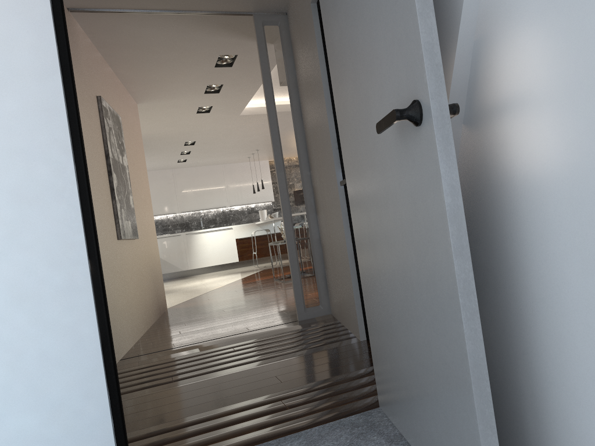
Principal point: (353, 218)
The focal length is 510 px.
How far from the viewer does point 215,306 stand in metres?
5.74

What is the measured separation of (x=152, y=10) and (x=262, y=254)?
8712 mm

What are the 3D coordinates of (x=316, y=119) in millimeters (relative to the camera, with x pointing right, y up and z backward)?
(-252, 679, -3518)

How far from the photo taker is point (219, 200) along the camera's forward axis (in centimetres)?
1219

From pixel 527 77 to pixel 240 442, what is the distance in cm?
158

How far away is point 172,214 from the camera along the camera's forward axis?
12.0 m

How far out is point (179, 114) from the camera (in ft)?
22.9

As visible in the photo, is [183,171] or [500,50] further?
[183,171]

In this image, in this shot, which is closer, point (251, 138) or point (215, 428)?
point (215, 428)

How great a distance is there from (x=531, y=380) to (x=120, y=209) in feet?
12.6

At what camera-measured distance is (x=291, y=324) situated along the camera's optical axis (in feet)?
13.1

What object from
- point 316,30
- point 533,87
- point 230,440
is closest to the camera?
point 533,87

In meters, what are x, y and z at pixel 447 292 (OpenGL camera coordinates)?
(0.21, -0.17, -1.15)

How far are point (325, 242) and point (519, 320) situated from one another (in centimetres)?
283

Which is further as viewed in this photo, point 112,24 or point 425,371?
point 112,24

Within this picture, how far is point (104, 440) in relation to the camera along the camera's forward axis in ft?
5.21

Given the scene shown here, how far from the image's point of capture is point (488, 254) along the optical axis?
131 centimetres

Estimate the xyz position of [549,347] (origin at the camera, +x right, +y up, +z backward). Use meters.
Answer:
(0.42, -0.28, -1.10)

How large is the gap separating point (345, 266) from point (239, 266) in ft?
29.9

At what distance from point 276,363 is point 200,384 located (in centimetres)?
43

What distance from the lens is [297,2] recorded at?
3598 mm

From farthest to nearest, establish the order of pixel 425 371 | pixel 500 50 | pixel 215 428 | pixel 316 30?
pixel 316 30 > pixel 215 428 > pixel 425 371 > pixel 500 50

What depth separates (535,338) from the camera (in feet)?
3.77
